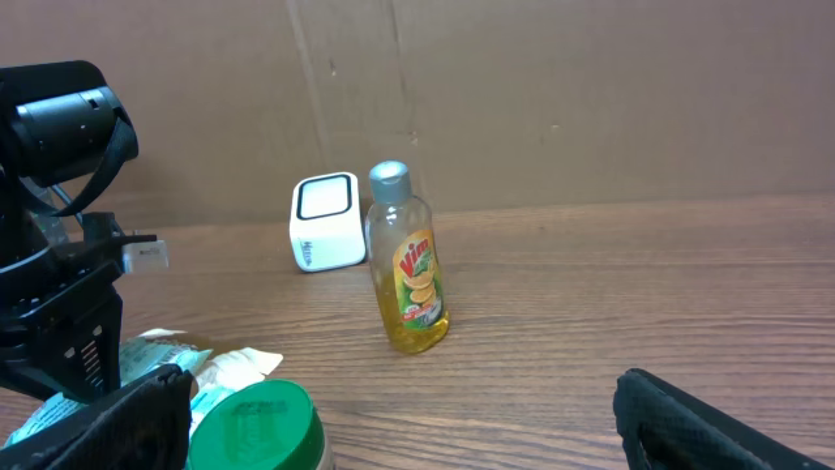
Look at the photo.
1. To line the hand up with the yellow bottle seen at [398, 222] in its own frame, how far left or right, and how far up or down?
The gripper should go 13 mm to the left and 58 mm down.
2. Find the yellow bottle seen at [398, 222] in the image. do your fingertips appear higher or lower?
In the image, the fingertips appear lower than the yellow bottle seen at [398, 222].
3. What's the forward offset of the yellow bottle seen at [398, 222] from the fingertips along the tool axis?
Around 232 mm to go.
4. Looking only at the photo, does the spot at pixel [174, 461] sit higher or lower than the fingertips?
The spot at pixel [174, 461] is lower in the photo.
